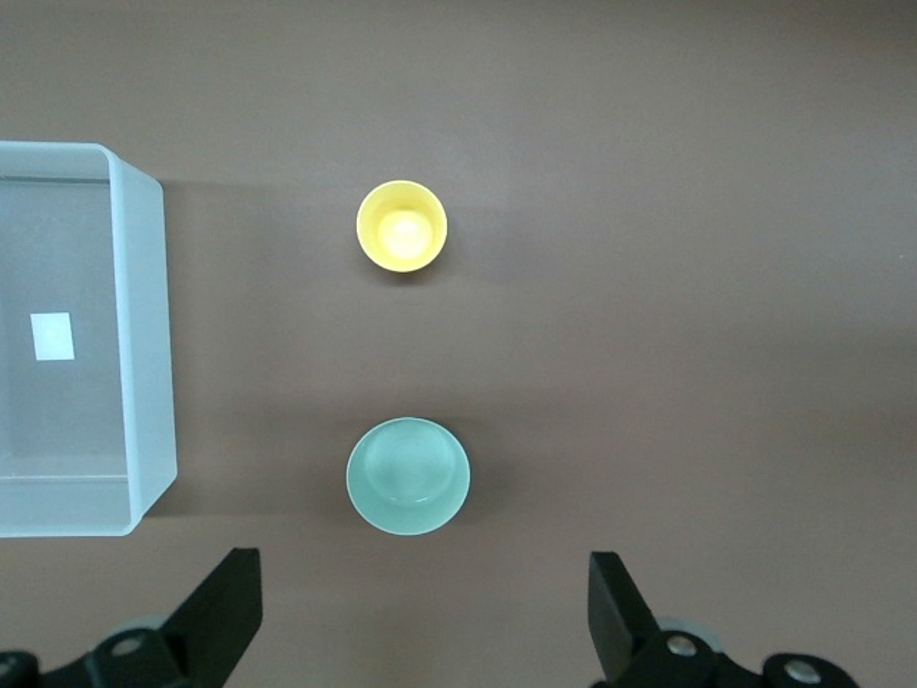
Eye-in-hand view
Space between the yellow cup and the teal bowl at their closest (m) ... 0.151
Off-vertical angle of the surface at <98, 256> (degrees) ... 90
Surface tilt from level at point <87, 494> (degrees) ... 86
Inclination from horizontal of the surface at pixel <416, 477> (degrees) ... 2
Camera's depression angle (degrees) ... 82
